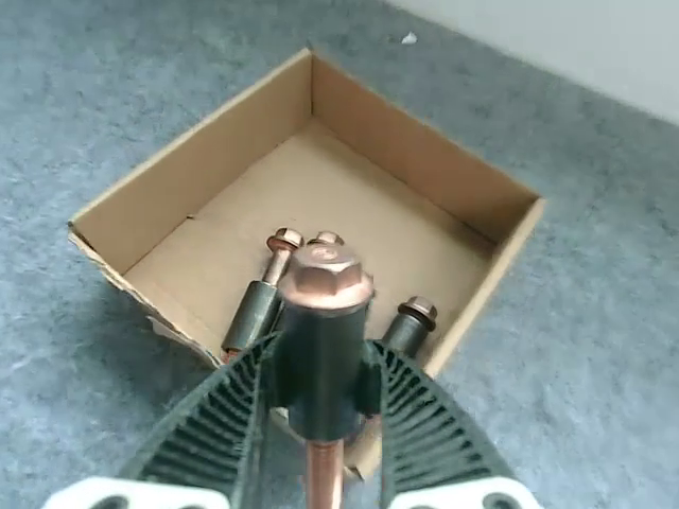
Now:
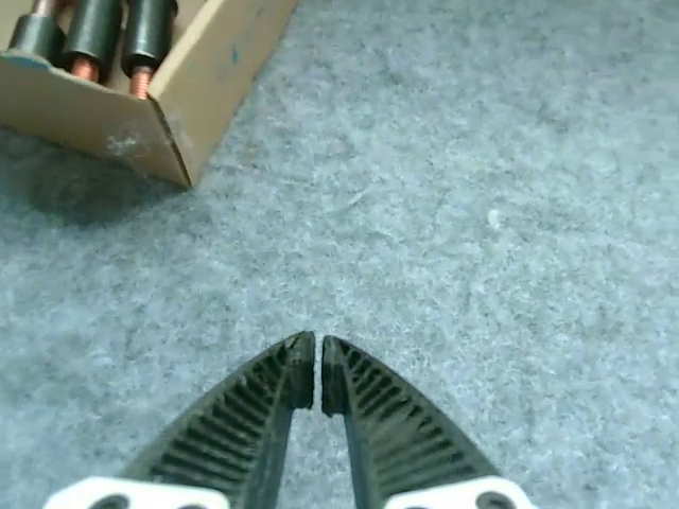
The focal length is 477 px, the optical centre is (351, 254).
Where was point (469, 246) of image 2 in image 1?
out of view
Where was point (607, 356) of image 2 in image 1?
out of view
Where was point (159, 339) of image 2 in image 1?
out of view
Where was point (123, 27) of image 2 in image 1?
hidden
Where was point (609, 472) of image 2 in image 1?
out of view
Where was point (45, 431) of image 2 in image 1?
out of view
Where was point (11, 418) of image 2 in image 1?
out of view
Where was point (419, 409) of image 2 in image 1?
on the gripper
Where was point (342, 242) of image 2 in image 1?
out of view
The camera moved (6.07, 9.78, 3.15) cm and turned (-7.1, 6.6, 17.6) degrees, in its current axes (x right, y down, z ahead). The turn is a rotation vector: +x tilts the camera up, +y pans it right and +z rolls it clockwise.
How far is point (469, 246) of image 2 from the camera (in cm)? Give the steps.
In image 1: out of view, so can't triangulate
Depth by eye ≈ 18.3 cm
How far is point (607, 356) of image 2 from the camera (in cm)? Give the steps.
In image 1: out of view, so can't triangulate
Depth by eye ≈ 16.9 cm
